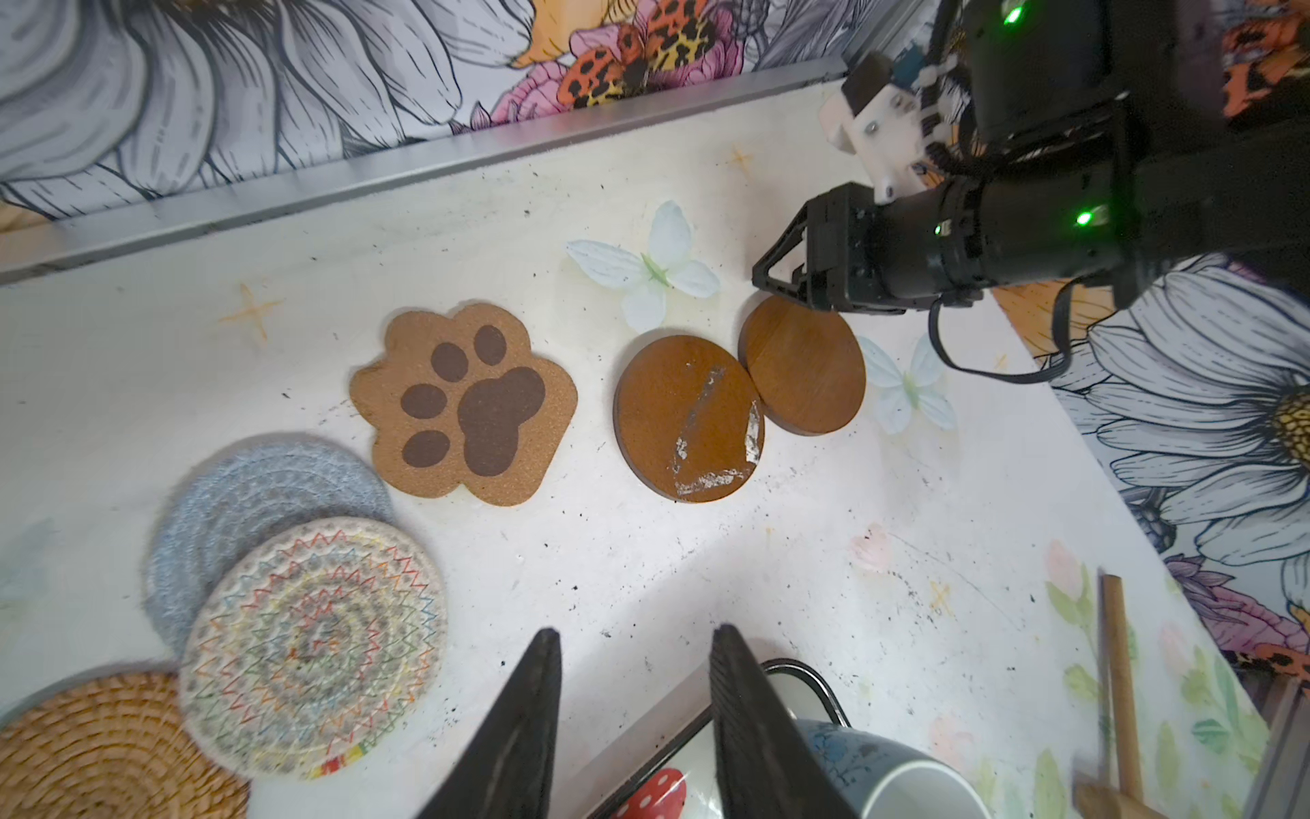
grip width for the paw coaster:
11.4 cm.
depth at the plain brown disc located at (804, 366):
35.5 cm.
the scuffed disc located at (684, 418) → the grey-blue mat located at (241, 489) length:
24.7 cm.
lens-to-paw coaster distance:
27.6 cm.
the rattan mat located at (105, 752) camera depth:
19.4 cm.
